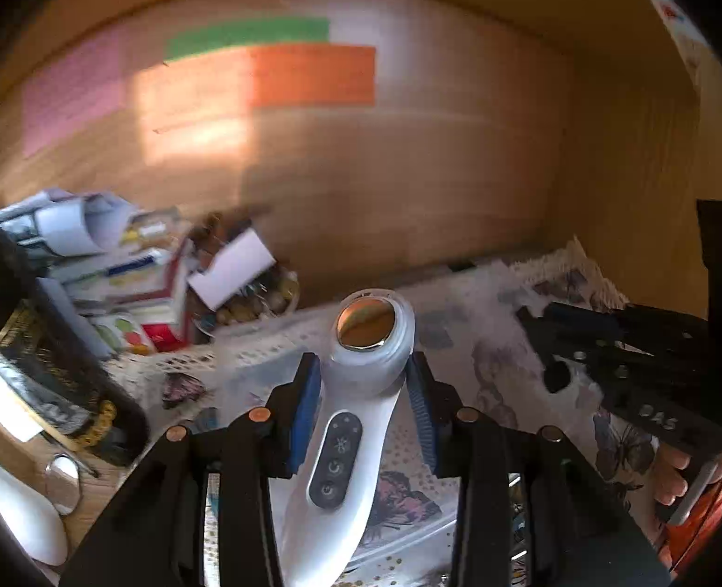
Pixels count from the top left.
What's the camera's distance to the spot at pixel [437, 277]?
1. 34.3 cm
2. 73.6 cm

1

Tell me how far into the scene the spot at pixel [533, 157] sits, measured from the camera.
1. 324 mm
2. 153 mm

1

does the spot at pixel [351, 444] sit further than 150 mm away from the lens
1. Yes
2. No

2

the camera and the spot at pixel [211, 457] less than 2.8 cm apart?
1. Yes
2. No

2

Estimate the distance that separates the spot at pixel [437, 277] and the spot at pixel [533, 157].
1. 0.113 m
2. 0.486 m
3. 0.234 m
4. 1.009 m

3

